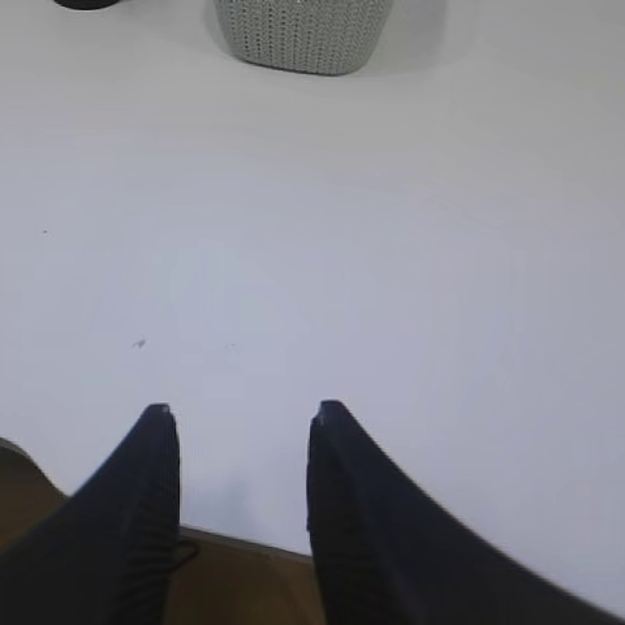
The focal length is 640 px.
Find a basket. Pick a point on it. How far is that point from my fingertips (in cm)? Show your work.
Where the fingertips would meet: pixel (239, 421), depth ≈ 12.1 cm
Basket: pixel (307, 31), depth ≈ 49.9 cm
Forward = object depth - fingertip depth = 49.9 - 12.1 = 37.8 cm
Right of the fingertips ≈ 4.9 cm
Down from the fingertips ≈ -22.4 cm
Straight-line distance = √(forward² + right² + down²) = √(37.8² + 4.9² + (-22.4)²) = 44.2 cm
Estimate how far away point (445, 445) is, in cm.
34.8
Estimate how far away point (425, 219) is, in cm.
44.3
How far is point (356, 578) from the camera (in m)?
0.082
